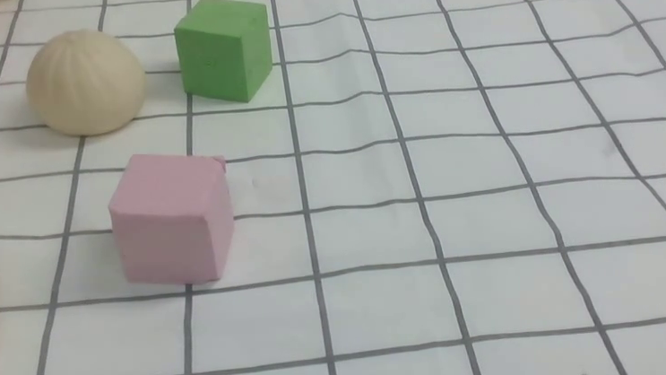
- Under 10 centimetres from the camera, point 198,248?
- no
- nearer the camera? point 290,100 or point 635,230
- point 635,230
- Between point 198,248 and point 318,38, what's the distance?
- 18.8 centimetres
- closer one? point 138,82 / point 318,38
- point 138,82
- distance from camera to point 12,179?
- 35.7 centimetres
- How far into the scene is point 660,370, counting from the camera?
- 26.4 centimetres
